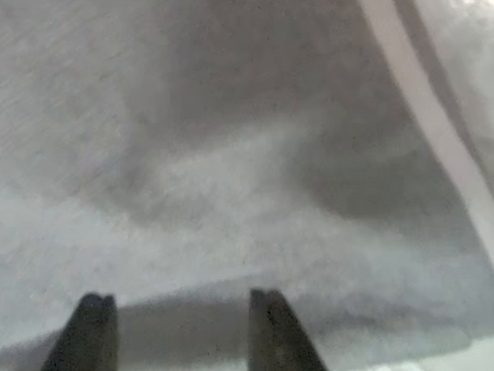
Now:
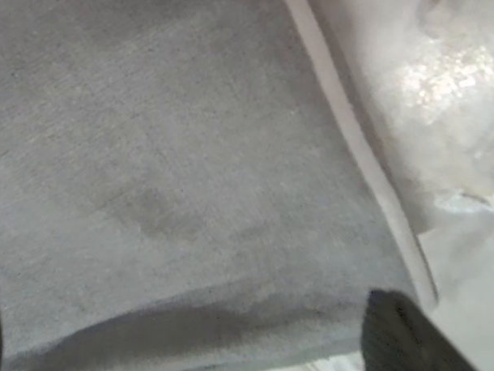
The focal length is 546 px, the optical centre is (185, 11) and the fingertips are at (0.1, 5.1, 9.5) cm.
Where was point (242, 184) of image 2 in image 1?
[258, 158]
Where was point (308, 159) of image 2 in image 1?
[351, 127]
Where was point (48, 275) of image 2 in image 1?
[25, 265]
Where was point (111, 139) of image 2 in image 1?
[77, 108]
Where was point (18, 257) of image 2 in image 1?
out of view
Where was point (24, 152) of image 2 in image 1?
out of view
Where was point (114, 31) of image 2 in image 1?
out of view
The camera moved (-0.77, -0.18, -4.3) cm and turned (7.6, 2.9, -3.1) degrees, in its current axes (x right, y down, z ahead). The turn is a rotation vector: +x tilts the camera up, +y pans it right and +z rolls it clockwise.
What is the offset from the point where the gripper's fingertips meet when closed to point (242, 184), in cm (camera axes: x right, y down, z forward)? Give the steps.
In image 1: (258, 158)
Lens distortion: small
With the camera's turn undone = (258, 158) rotated by (-7.6, -2.9, 3.1) degrees = (222, 241)
Disparity in y = 241 − 184 = 57 px
Pixels from centre = 241 − 11 = 230 px
Depth = (focal length × move down − pixels from centre × move ahead) / disparity = (546 × (-0.18) − 230 × (-4.3)) / 57 = (-98.28 − (-989)) / 57 = 890.72 / 57 = 15.6 cm
Right of the camera ≈ 1.6 cm
Down from the camera ≈ 4.6 cm
Offset = (right, down, depth) − fingertips = (1.6, 4.6, 15.6) − (0.1, 5.1, 9.5) = (1.5, -0.5, 6.1) cm
Would closing now pinch that exact spot? no
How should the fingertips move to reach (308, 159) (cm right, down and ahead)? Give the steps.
In image 1: (351, 127)
Lens distortion: small, but non-square pixels can throw off triangulation
Depth ≈ 15.3 cm
Right of the camera ≈ 3.5 cm
Down from the camera ≈ 3.9 cm
Offset = (right, down, depth) − fingertips = (3.5, 3.9, 15.3) − (0.1, 5.1, 9.5) = (3.4, -1.2, 5.8) cm
Would closing now pinch that exact spot? no
